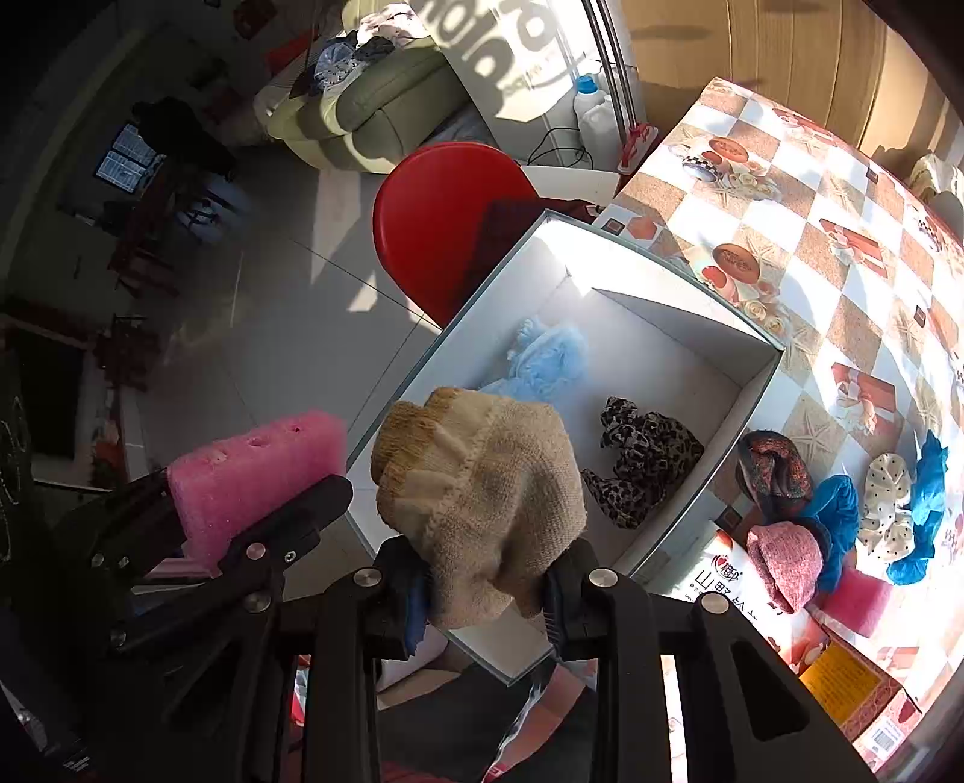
With view-space z negative in front of the camera, would the leopard-print scrunchie or the beige knitted glove have a z of smaller magnitude? Answer the leopard-print scrunchie or the beige knitted glove.
=> the beige knitted glove
Which fits the blank to make this true, closer to or farther from: 'the beige knitted glove is ___ the camera than the leopard-print scrunchie'?
=> closer to
Which arrow key, right or left, moves a cursor on this image from the beige knitted glove toward the leopard-print scrunchie?
=> right
If you cropped inward from the right edge of this photo, which would be cut off first, the beige knitted glove or the leopard-print scrunchie?
=> the leopard-print scrunchie
To put the white box at (x=663, y=314) dead centre, is aiming the camera a bit more to the left the correct fix?
=> no
